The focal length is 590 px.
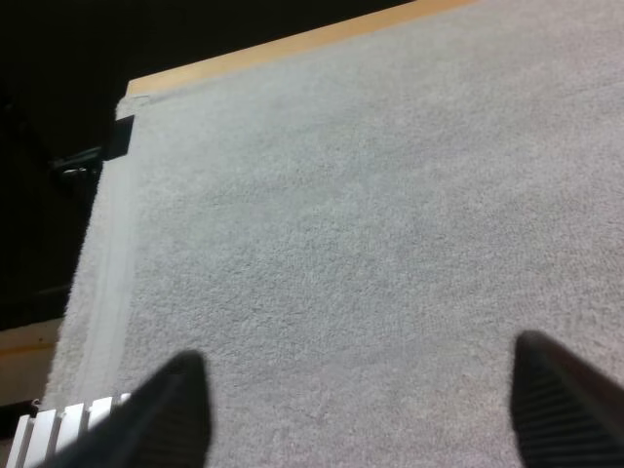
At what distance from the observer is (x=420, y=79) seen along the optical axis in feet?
1.527

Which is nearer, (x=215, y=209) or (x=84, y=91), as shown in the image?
(x=215, y=209)

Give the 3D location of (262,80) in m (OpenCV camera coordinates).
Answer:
(-0.056, -0.147, 0.534)

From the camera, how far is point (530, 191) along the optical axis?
1.149 ft

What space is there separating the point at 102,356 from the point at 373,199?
189mm

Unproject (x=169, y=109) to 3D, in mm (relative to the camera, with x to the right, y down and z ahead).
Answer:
(-142, -122, 544)

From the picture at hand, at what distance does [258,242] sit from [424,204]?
10.8 centimetres

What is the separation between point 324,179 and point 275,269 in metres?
0.082

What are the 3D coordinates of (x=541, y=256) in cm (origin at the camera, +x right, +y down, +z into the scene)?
(11.4, 0.7, 31.5)

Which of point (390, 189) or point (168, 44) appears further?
point (168, 44)

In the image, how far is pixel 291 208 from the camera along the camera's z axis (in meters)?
0.399

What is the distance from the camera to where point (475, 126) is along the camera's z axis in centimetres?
40.7

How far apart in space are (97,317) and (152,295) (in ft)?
0.116

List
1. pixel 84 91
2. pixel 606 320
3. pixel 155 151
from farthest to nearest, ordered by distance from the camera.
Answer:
pixel 84 91 > pixel 155 151 > pixel 606 320

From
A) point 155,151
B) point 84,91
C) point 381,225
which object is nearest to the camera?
point 381,225

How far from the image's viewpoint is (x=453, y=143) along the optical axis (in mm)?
401

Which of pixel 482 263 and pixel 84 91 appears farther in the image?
pixel 84 91

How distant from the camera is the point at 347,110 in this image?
0.465m

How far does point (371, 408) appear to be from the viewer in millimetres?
277

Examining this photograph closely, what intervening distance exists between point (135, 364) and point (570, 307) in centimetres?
23.5

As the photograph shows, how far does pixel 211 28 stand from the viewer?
63.9 cm

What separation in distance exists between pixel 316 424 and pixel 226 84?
364mm

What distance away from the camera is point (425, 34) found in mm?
510
